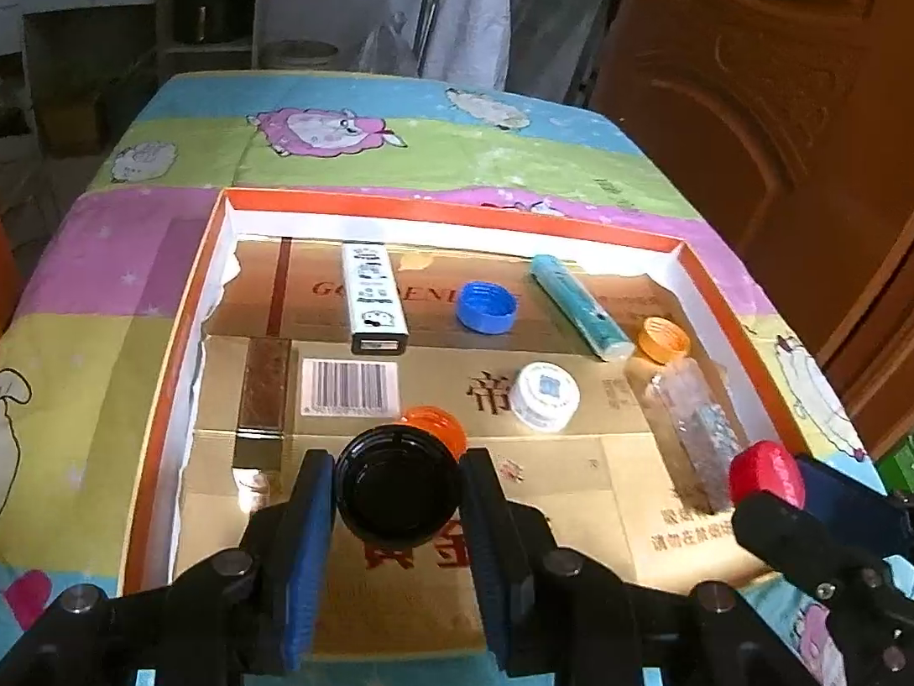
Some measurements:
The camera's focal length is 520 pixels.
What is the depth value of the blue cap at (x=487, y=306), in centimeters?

26.7 centimeters

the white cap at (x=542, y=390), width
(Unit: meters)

0.030 meters

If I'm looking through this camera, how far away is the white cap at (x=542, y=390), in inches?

8.6 inches

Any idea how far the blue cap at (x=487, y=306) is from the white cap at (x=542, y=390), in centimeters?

6.4 centimeters

